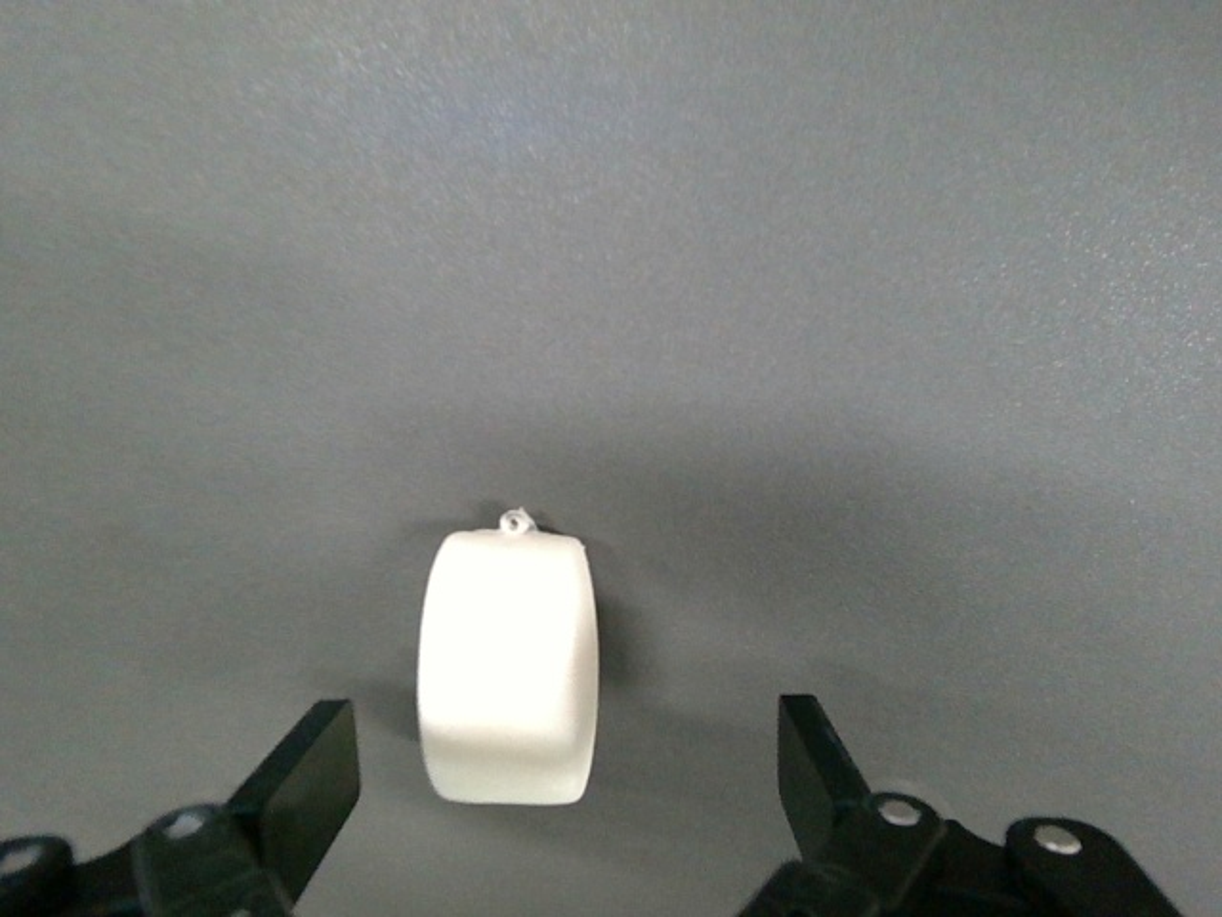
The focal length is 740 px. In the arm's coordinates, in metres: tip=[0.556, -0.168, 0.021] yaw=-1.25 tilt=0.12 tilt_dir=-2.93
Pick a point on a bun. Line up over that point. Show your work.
Bun: at (508, 665)
Spot straight below the gripper: (570, 746)
Error right in the picture ~ -0.011 m
Error up in the picture ~ 0.024 m
Picture right, in the arm's axes = (cos(yaw), sin(yaw)) = (cos(-1.25), sin(-1.25)) = (0.315, -0.949)
Picture up, in the arm's axes = (-sin(yaw), cos(yaw)) = (0.949, 0.315)
Move = error right * picture right + error up * picture up = -0.011 * (0.315, -0.949) + 0.024 * (0.949, 0.315) = (0.019, 0.018) m
Goal = tip + move = (0.556, -0.168) + (0.019, 0.018) = (0.575, -0.150) m
Distance to move = sqrt(0.019**2 + 0.018**2) = 0.026 m
Lined up to begin with (within 0.02 m)? 0.026 >= 0.02, so no
